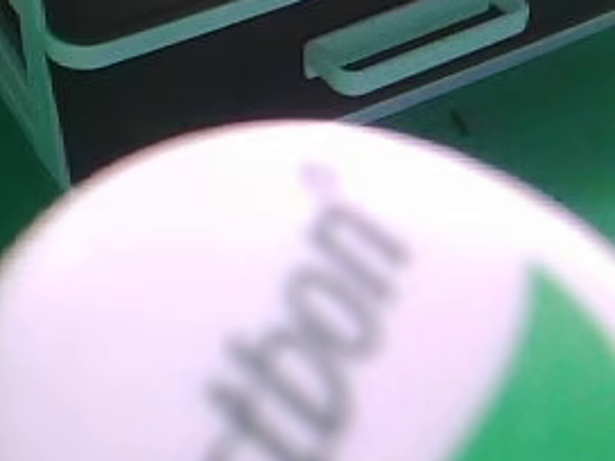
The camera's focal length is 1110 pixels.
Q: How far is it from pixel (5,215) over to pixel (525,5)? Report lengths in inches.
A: 10.5 inches
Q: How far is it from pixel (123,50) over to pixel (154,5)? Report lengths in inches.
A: 0.9 inches
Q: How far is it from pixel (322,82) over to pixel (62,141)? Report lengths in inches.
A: 5.2 inches
